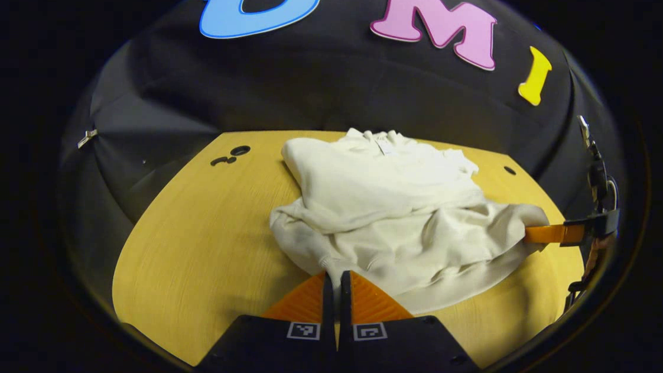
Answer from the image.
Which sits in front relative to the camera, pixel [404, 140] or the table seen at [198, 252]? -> table seen at [198, 252]
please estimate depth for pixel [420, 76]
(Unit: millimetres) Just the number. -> 345
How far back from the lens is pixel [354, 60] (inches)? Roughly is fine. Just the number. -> 13
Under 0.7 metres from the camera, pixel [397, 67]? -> yep
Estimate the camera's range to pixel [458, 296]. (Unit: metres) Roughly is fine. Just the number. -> 0.14
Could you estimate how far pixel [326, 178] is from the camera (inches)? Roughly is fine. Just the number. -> 11
